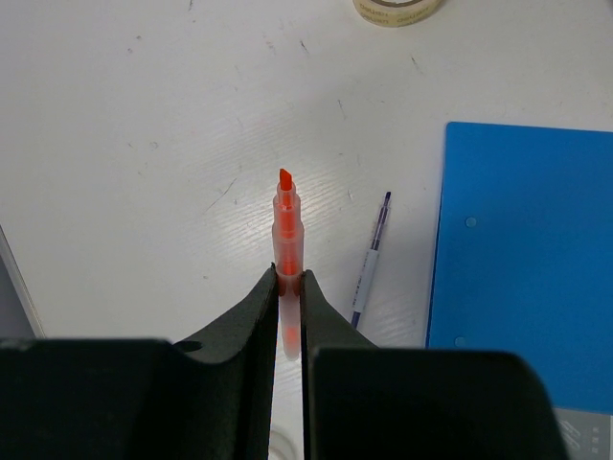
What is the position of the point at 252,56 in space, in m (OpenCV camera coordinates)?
(-0.042, -0.140, 0.295)

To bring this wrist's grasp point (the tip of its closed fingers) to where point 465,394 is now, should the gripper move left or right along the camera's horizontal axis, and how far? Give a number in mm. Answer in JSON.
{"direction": "right", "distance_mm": 19}

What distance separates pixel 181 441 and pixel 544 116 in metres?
0.316

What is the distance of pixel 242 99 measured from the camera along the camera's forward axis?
297 mm

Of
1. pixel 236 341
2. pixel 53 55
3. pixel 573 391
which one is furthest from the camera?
pixel 53 55

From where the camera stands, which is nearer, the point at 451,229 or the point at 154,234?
the point at 451,229

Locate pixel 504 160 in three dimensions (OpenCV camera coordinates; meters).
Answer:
(0.146, -0.053, 0.272)

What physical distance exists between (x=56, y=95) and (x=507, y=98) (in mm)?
363

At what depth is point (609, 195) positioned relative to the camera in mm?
265

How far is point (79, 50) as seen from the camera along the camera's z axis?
1.020 ft

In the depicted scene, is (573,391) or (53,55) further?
(53,55)

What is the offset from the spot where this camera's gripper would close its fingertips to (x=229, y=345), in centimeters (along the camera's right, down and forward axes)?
(-1.0, 0.6, -7.2)

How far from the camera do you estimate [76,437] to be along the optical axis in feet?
0.097

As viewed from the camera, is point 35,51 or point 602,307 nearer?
point 602,307

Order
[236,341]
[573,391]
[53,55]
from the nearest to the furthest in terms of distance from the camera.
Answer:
[236,341] < [573,391] < [53,55]

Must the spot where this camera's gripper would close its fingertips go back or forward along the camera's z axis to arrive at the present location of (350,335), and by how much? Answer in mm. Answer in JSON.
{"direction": "back", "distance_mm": 65}

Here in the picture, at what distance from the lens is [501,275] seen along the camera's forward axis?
269 mm

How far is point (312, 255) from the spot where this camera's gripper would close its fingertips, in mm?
143

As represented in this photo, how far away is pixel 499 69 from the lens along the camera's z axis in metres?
0.276

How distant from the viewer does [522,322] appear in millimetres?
266

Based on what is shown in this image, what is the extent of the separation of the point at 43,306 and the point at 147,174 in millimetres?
146

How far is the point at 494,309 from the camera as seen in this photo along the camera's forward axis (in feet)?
0.881

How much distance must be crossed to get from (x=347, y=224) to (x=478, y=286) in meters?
0.105

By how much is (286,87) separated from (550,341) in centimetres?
27.0

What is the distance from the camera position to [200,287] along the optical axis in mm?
302

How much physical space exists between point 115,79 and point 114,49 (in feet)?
0.081

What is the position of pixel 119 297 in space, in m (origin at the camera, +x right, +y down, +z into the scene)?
(-0.154, 0.054, 0.310)
